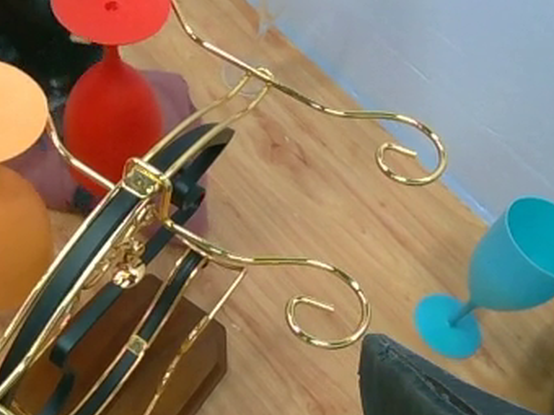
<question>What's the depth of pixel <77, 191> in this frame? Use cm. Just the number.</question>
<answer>60.5</answer>
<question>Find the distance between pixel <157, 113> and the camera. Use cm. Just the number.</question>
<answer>49.3</answer>
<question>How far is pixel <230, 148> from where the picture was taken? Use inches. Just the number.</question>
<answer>29.4</answer>
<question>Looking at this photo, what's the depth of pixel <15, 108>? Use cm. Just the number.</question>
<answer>33.4</answer>
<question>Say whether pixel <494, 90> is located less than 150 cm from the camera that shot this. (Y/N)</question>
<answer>Y</answer>
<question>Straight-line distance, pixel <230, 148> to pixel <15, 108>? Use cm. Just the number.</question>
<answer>42.2</answer>
